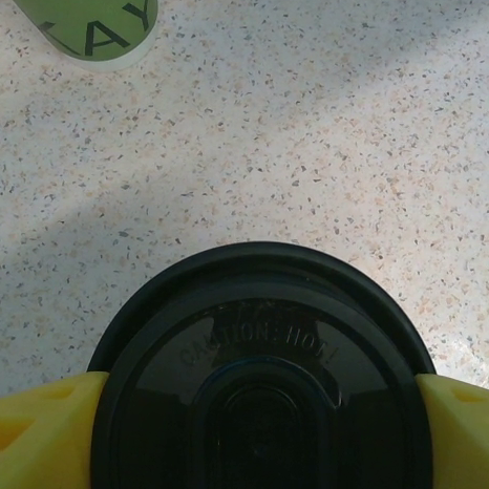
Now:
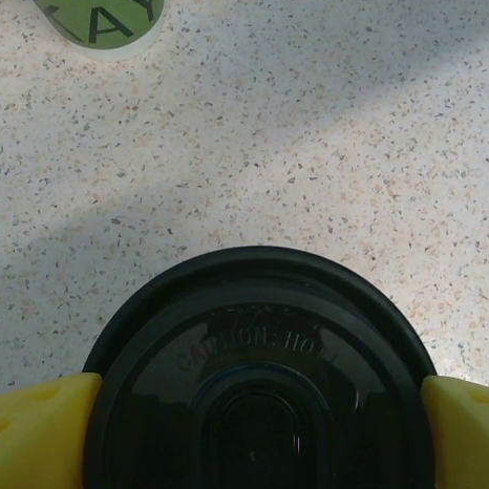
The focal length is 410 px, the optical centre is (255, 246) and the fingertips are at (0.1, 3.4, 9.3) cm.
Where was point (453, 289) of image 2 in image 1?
[460, 283]
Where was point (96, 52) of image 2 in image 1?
[92, 64]
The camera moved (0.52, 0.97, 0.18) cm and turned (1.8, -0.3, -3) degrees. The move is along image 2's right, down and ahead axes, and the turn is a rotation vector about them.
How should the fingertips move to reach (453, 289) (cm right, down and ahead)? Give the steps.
In image 1: (460, 283)
Lens distortion: small
Corrected for the turn = (460, 283) rotated by (-1.8, 0.3, 3) degrees = (461, 307)
Shift in y = 307 − 289 = 18 px
Pixels from centre = 307 − 246 = 61 px
Depth = (focal length × move down − pixels from centre × move ahead) / shift = (410 × 0.97 − 61 × 0.18) / 18 = (397.7 − 10.98) / 18 = 386.72 / 18 = 21.5 cm
Right of the camera = (x − centre x) × depth / focal length = (453 − 255) × 21.5 / 410 = 10.4 cm
Down from the camera = (y − centre y) × depth / focal length = (289 − 246) × 21.5 / 410 = 2.3 cm
From the fingertips = (right, down, depth) − fingertips = (10.4, 2.3, 21.5) − (0.1, 3.4, 9.3) = (10.3, -1.1, 12.2) cm
Between the fingers? no
